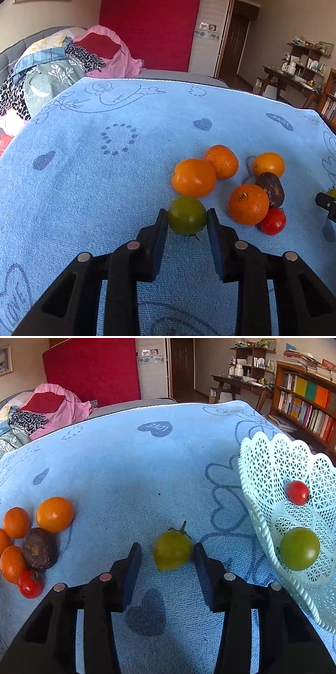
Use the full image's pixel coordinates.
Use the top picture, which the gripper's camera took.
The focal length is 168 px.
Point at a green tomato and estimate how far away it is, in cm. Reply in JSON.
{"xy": [187, 219], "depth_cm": 11.3}
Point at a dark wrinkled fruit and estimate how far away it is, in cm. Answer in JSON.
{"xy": [270, 188], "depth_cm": 15.5}
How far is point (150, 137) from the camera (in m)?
0.210
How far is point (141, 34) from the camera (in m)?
2.042
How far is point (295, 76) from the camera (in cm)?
149.6
